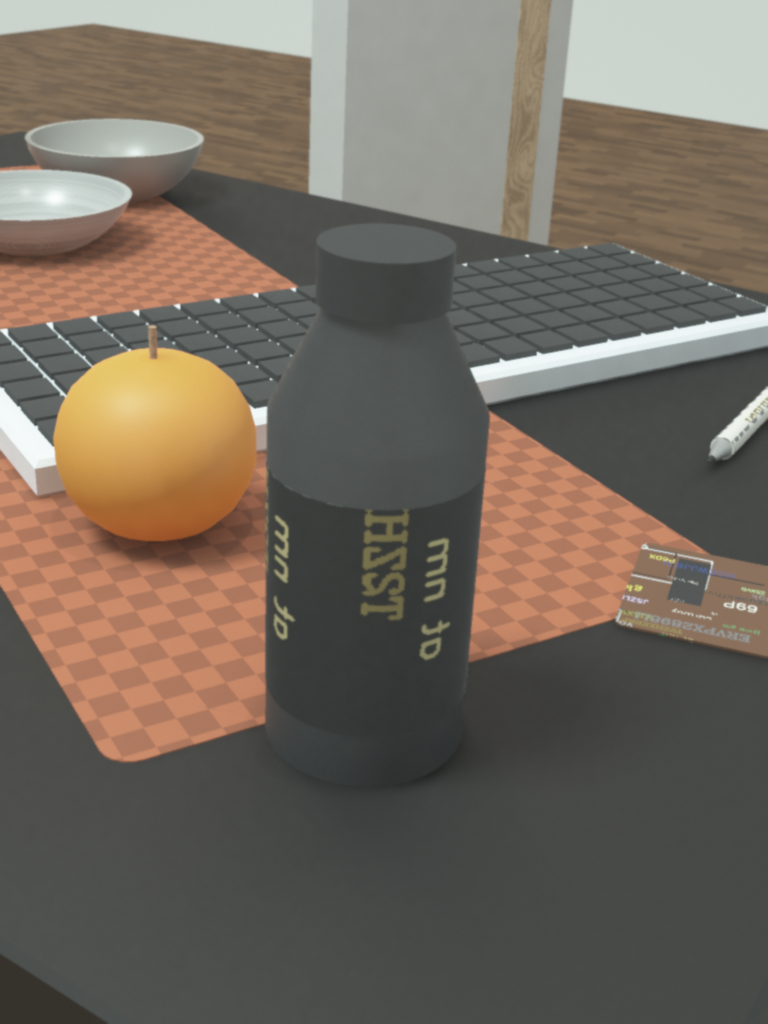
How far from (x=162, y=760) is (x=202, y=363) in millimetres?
136

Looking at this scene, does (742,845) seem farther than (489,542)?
No

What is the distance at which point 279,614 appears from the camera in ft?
1.012

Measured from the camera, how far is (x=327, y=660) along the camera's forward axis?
303mm

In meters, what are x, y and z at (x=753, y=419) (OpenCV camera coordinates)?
(0.144, -0.036, 0.512)

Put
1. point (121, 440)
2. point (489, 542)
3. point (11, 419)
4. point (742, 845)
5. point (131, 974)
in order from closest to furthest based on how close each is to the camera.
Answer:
point (131, 974) < point (742, 845) < point (121, 440) < point (489, 542) < point (11, 419)

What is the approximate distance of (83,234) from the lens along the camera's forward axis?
66.7 centimetres

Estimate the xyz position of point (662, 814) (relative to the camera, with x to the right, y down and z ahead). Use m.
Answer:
(0.067, 0.072, 0.315)

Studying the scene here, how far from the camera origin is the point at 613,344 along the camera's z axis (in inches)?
22.09

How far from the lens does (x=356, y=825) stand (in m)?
0.306

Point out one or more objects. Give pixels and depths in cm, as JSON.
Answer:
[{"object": "bowl", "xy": [119, 141], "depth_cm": 82.8}]

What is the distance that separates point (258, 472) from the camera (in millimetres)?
468

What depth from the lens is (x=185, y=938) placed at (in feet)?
0.896

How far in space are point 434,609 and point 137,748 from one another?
0.086 meters

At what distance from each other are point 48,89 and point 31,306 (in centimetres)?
459.5

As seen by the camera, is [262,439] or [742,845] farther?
[262,439]

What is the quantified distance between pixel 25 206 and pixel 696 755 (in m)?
0.532

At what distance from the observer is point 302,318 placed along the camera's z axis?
0.563 metres
